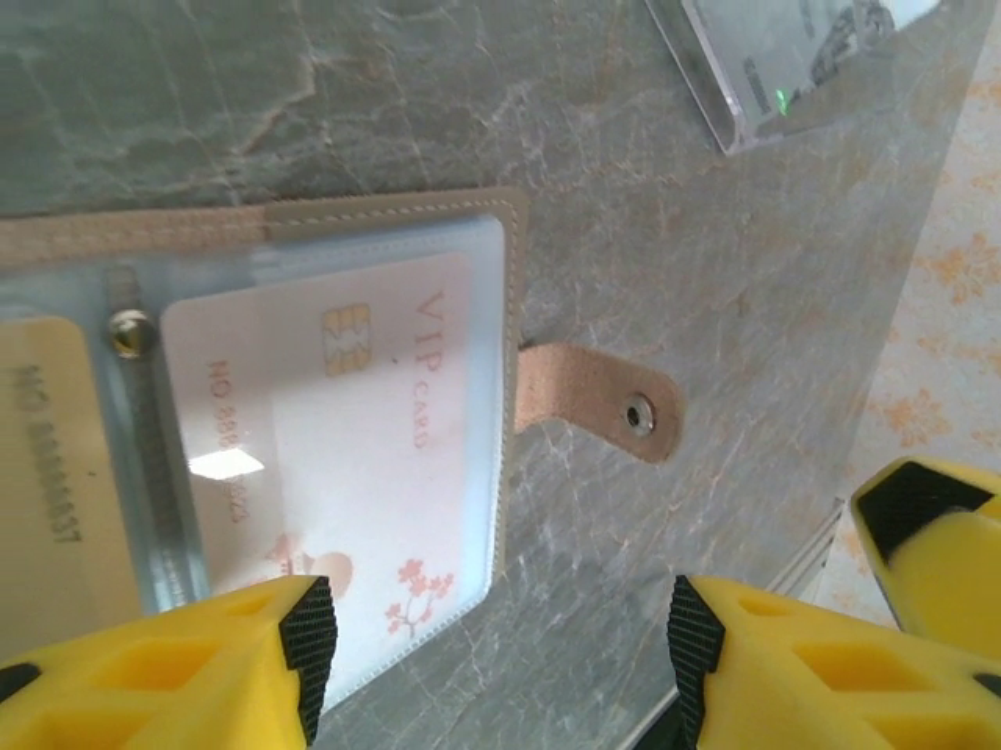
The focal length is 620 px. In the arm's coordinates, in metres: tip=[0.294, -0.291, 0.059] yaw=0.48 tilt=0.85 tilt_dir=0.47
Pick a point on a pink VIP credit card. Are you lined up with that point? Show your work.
Pink VIP credit card: pixel (360, 467)
Spot straight below the gripper: (359, 509)
Gap right in the picture ≈ 0.001 m
Gap up in the picture ≈ 0.009 m
Picture right, in the arm's axes = (cos(yaw), sin(yaw)) = (cos(0.48), sin(0.48)) = (0.887, 0.462)
Picture up, in the arm's axes = (-sin(yaw), cos(yaw)) = (-0.462, 0.887)
Move = gap right * picture right + gap up * picture up = 0.001 * (0.887, 0.462) + 0.009 * (-0.462, 0.887) = (-0.003, 0.008) m
Target = tip + move = (0.294, -0.291) + (-0.003, 0.008) = (0.291, -0.283) m
Length of the move = sqrt((-0.003)^2 + 0.008^2) = 0.009 m
Lined up (within 0.02 m)? 0.009 < 0.02, so yes
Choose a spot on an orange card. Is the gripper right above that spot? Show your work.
Orange card: pixel (46, 485)
Spot straight below the gripper: (359, 509)
Gap right in the picture ≈ -0.042 m
Gap up in the picture ≈ 0.029 m
Picture right, in the arm's axes = (cos(yaw), sin(yaw)) = (cos(0.48), sin(0.48)) = (0.887, 0.462)
Picture up, in the arm's axes = (-sin(yaw), cos(yaw)) = (-0.462, 0.887)
Move = gap right * picture right + gap up * picture up = -0.042 * (0.887, 0.462) + 0.029 * (-0.462, 0.887) = (-0.051, 0.006) m
Target = tip + move = (0.294, -0.291) + (-0.051, 0.006) = (0.243, -0.285) m
Length of the move = sqrt((-0.051)^2 + 0.006^2) = 0.051 m
Lined up (within 0.02 m)? 0.051 >= 0.02, so no
